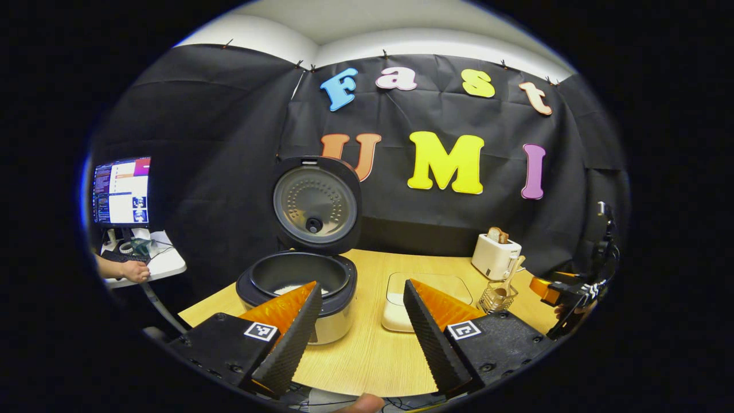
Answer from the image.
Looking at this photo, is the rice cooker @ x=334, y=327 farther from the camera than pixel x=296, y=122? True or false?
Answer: false
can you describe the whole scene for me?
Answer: a gripper with orange and black fingers reaches over a light wooden table holding an open rice cooker, a clear-edged container, a white toaster and a small wire holder. behind it is a black cloth backdrop with big colorful letters on it. off to the left there's a lit screen and someone's hand resting on a white surface.
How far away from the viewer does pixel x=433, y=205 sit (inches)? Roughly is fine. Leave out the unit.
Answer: 29
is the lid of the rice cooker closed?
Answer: no, the lid is standing open.
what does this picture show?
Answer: it's a fisheye view from a gripper over a wooden table with kitchen items, in front of a black backdrop with colorful letters.
